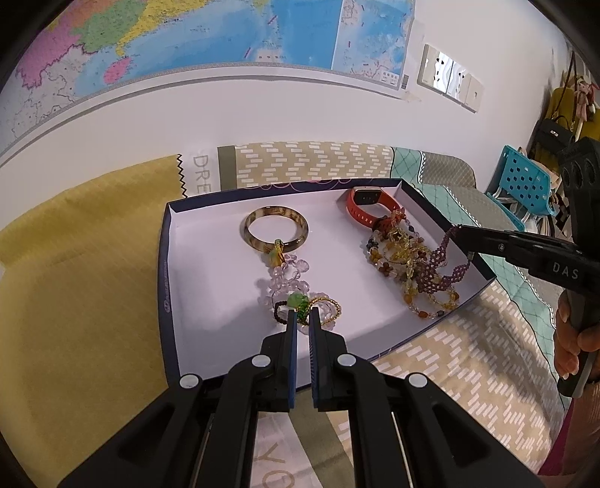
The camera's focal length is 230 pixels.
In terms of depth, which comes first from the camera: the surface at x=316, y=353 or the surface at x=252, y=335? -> The surface at x=316, y=353 sits closer.
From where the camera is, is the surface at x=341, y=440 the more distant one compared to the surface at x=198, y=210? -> No
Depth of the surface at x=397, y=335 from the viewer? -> The surface at x=397, y=335 sits about 6.4 inches away.
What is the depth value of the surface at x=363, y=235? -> Roughly 9.3 inches.
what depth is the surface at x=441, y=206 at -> I'd say 12.4 inches.
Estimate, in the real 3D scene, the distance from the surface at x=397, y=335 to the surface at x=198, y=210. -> About 8.4 inches.
